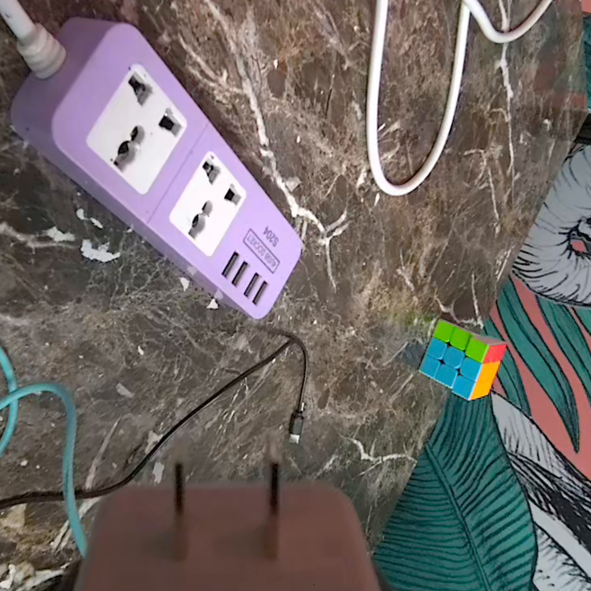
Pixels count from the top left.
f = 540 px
Operator: teleop here, will the purple power strip seen at x=112, y=118 fit between the pads at 7.6 centimeters open? Reply YES or NO.
Robot: YES
Operator: Estimate the camera's range to the purple power strip seen at x=112, y=118. Answer in centimeters. Digits only.
Robot: 19.3
